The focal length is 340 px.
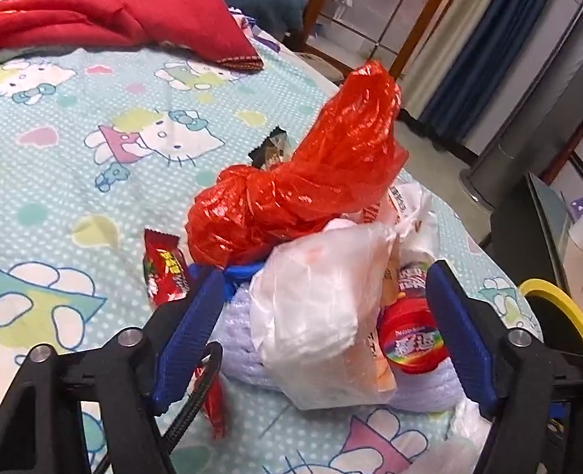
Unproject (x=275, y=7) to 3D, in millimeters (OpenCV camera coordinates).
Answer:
(-123, -1314, 1626)

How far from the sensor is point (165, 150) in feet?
0.837

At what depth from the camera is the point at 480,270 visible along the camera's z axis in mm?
307

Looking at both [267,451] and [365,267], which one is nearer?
[365,267]

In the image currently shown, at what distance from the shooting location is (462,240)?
33.2cm

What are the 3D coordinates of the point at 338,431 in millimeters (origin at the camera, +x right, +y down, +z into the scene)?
(22, 107, 161)

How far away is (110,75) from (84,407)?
319mm

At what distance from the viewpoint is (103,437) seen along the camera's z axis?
0.388 ft

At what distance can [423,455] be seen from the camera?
0.523 feet

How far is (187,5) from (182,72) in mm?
98

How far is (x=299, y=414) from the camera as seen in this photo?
6.41 inches

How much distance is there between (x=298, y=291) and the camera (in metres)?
0.110

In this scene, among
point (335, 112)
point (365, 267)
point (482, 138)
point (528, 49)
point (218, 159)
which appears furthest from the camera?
point (482, 138)

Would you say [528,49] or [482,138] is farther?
[482,138]

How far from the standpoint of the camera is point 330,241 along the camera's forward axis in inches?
4.24

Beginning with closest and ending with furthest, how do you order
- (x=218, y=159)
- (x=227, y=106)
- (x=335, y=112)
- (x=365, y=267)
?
(x=365, y=267)
(x=335, y=112)
(x=218, y=159)
(x=227, y=106)

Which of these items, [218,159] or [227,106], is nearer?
[218,159]

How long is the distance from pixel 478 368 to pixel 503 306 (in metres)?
0.251

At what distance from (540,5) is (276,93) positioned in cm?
195.8

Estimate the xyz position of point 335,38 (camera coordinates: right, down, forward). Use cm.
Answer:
(31.1, -146.4, 217.3)

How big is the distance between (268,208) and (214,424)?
10.6 cm

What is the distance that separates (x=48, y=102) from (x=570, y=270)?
44.24 inches

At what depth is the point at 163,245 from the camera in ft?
0.604
